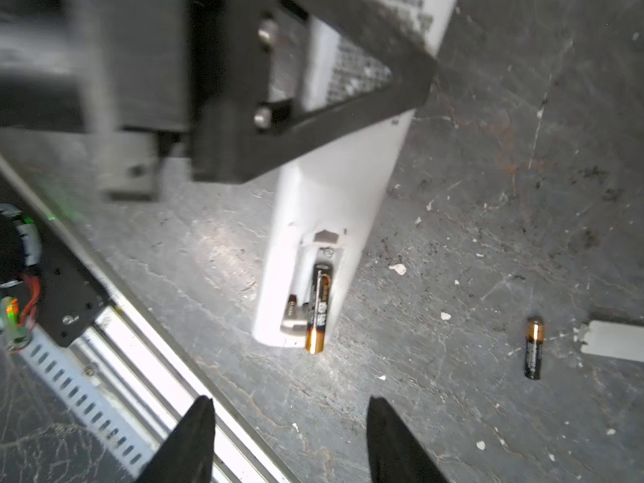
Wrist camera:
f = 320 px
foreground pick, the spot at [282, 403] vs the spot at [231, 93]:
the spot at [231, 93]
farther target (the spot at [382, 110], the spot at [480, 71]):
the spot at [480, 71]
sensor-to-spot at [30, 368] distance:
29.1 cm
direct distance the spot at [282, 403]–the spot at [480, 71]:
29.7 cm
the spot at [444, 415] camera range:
28.5 cm
